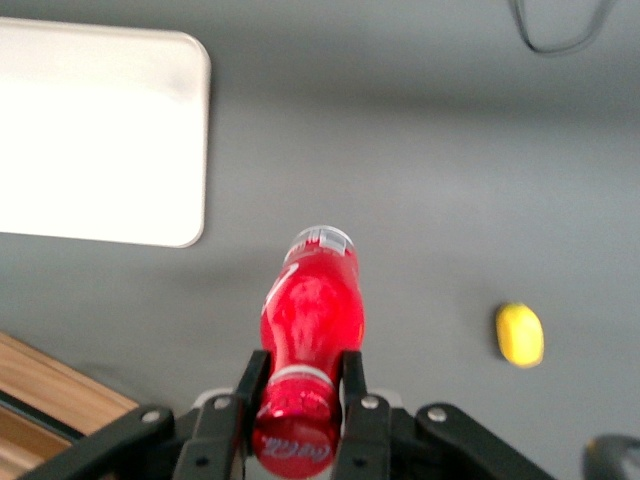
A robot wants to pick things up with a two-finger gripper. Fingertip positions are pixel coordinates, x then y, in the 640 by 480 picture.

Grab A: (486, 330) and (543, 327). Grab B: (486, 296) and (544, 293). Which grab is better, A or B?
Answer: A

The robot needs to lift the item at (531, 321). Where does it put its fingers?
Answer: [[484, 339], [546, 323]]

